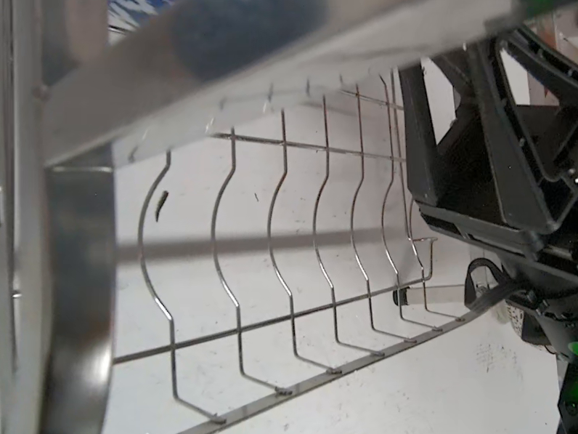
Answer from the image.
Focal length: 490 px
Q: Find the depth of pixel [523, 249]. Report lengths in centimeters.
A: 19.1 centimeters
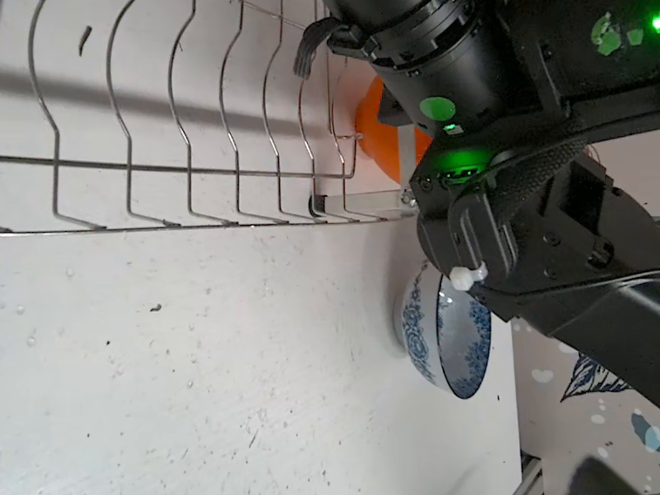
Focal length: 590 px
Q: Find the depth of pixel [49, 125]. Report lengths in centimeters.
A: 25.5 centimeters
